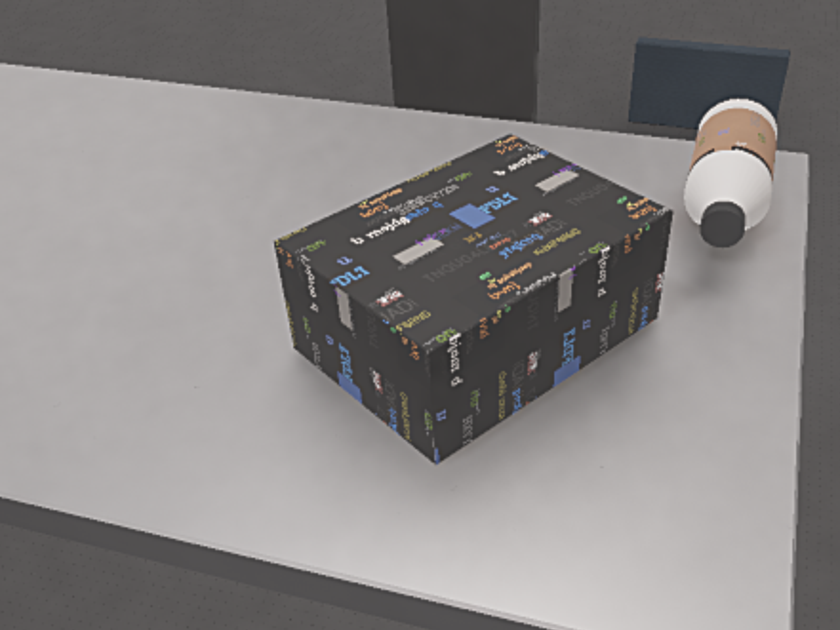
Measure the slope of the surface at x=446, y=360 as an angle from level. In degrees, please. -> 90°
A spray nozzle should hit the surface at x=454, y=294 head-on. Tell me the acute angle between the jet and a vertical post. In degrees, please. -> 0°
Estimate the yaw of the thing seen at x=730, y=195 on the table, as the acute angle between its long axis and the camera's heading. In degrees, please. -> 21°
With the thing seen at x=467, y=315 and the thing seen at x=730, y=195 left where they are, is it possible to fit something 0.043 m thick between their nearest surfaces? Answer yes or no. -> Yes
